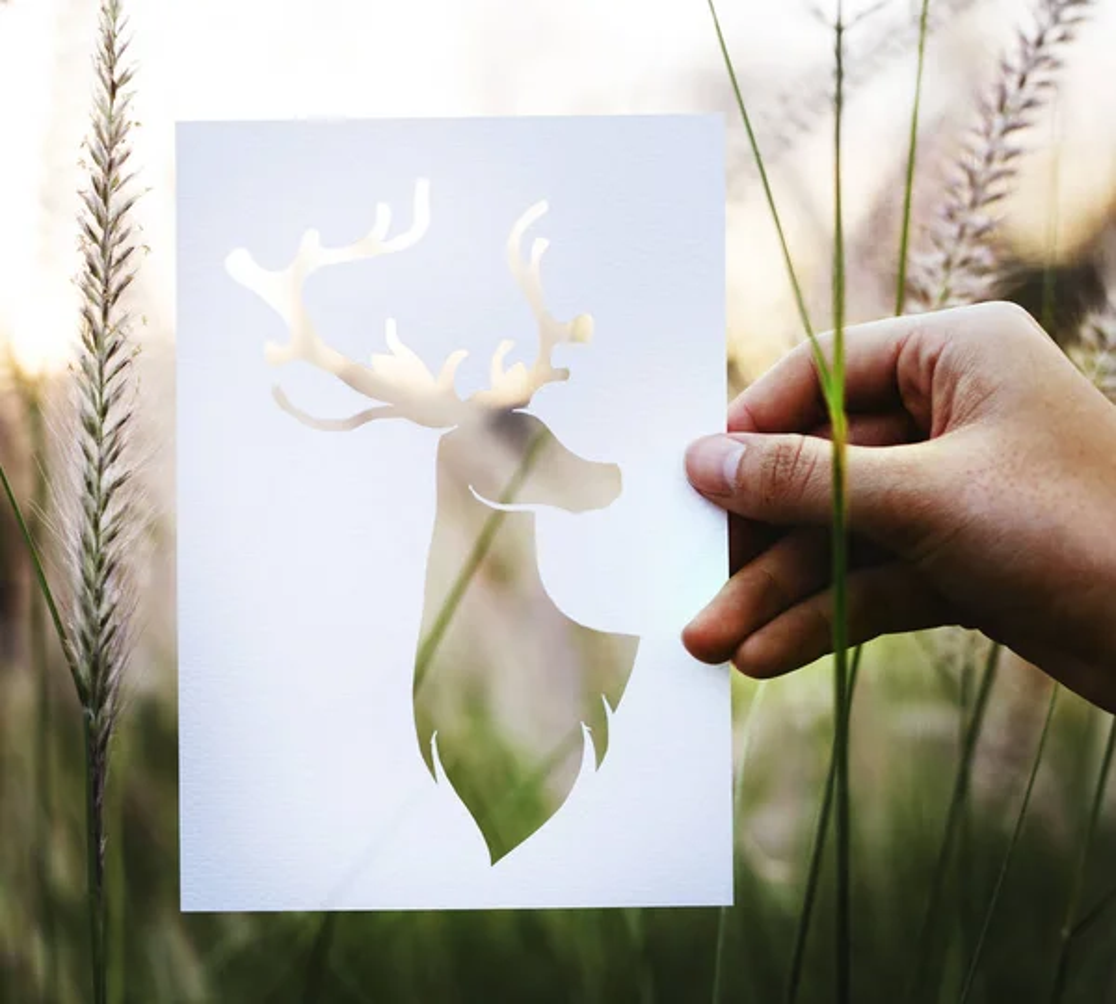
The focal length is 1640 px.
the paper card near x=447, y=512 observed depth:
0.417 meters
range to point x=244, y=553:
0.417 meters
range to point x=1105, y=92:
0.428 meters
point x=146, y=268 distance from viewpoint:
0.425 meters
